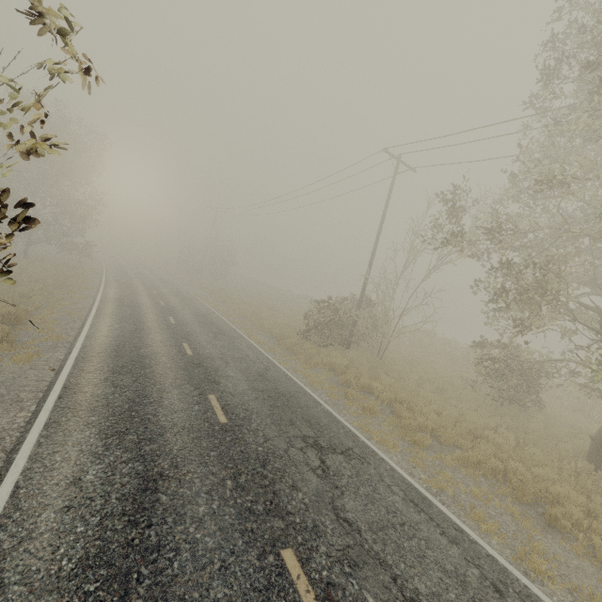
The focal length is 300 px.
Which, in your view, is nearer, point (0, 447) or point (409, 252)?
point (0, 447)

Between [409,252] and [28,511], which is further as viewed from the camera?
[409,252]

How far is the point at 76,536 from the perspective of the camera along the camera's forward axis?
399 cm

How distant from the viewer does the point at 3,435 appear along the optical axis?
5.80 meters

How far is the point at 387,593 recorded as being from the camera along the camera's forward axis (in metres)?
4.04

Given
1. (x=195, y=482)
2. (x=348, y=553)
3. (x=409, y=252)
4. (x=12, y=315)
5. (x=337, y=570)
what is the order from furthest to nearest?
(x=409, y=252) → (x=12, y=315) → (x=195, y=482) → (x=348, y=553) → (x=337, y=570)

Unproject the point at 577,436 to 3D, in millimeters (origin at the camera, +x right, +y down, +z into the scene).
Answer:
(10433, 5137, 11375)

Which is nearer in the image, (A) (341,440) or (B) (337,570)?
(B) (337,570)

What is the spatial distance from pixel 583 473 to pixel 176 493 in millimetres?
10406

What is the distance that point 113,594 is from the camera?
135 inches

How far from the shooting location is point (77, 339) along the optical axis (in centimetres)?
1124

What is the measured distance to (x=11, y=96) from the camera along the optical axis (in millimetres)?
1900

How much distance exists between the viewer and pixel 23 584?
3.37 metres

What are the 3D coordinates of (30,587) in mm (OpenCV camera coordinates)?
(-3011, 3189, 3352)

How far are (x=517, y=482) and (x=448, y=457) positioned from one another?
1.64 meters

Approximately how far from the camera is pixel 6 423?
612 cm

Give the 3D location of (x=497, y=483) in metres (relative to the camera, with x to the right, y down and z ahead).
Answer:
(5.05, 4.69, 7.76)

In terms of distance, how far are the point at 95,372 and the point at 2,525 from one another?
5271mm

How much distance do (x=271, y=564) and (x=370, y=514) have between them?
6.95 feet

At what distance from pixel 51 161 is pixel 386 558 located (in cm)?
3210

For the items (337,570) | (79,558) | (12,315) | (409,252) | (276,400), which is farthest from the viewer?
(409,252)

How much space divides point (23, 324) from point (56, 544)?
11458 mm

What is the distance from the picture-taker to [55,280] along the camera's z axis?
21.2m
